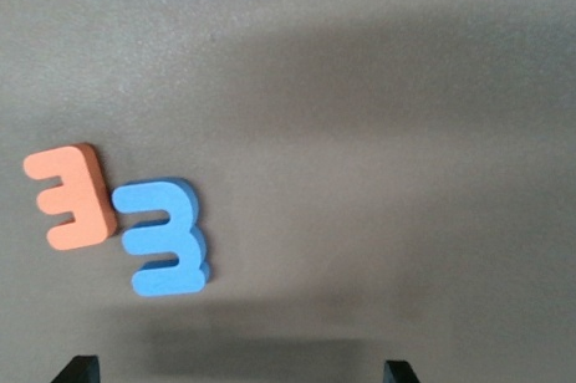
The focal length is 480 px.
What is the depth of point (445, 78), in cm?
13.6
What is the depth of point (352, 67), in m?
0.138
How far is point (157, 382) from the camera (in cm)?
17.2
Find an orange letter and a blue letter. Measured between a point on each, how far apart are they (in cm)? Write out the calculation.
Orange letter: pixel (71, 195), depth ≈ 14.9 cm
Blue letter: pixel (163, 240), depth ≈ 15.0 cm
Difference across the image ≈ 3.2 cm
Depth difference = 15.0 - 14.9 = 0.1 cm
Straight-line distance = √(difference across the image² + depth difference²) = √(3.2² + 0.1²) = 3.2 cm
